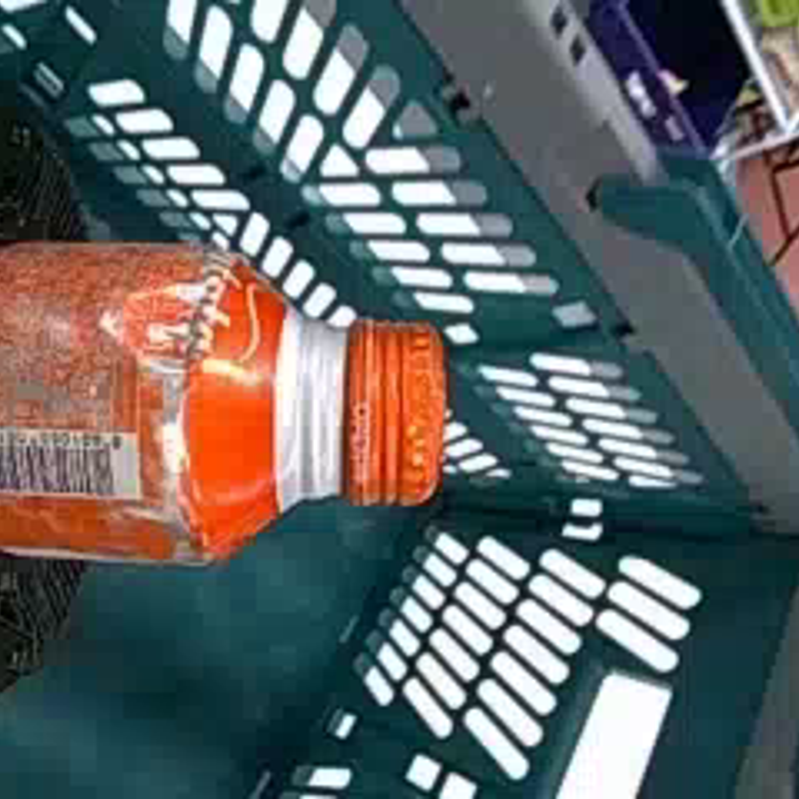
If you stood in front of the camera looking at it, would the bottle seen at 51,401 be on your left?
(A) no (B) yes

A

Moving from the white-backed barcode to the ribbed orange cap seen at 394,371, does the horizontal pixel coordinate increase?
(A) yes (B) no

A

Approaching the ribbed orange cap seen at 394,371 to sweep it apart from the white-backed barcode: come at it from the right or left, in camera terms?
(A) right (B) left

B

If the gripper is at the image centre, which way, right or left, must it move in the image to get away from the bottle seen at 51,401?
(A) right (B) left

A

